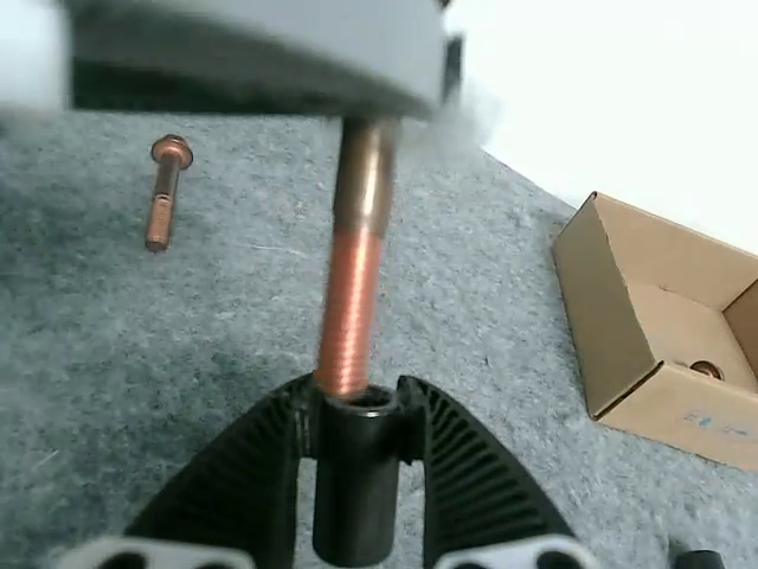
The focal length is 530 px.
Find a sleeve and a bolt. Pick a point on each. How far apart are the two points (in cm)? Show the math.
Sleeve: pixel (357, 475), depth ≈ 11.1 cm
Bolt: pixel (357, 286), depth ≈ 11.1 cm
Offset in the image plane ≈ 3.9 cm
Depth offset = 11.1 - 11.1 = 0.0 cm
Distance = sqrt(offset in the image plane^2 + depth offset^2) = sqrt(3.9^2 + 0.0^2) = 3.9 cm
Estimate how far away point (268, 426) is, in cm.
10.3
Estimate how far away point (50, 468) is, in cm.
17.0
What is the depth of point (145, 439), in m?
0.19
